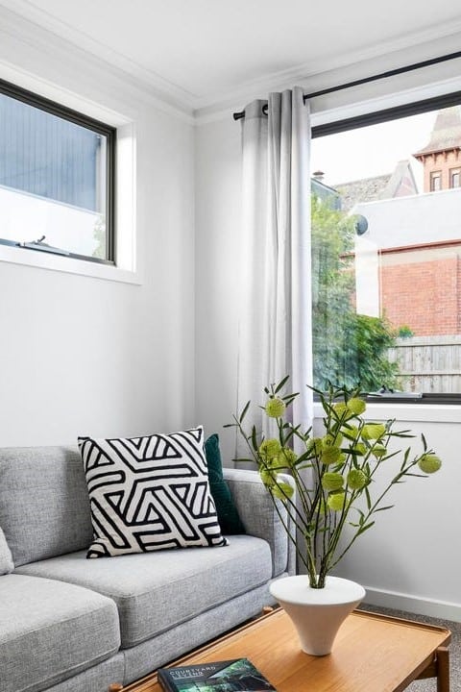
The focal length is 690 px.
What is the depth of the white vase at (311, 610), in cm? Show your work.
Opposite edges: (269, 591), (365, 592)
Actual size ≈ 23.6 cm
Size in the image = √((365 − 269)² + (592 − 591)²) = 96 px
Distance = focal length × actual size / size in the image = 690 × 23.6 / 96 = 169.6 cm
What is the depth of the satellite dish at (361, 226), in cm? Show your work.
Opposite edges: (361, 215), (360, 236)
Actual size ≈ 10.9 cm
Size in the image = √((361 − 360)² + (236 − 215)²) = 21 px
Distance = focal length × actual size / size in the image = 690 × 10.9 / 21 = 358.1 cm
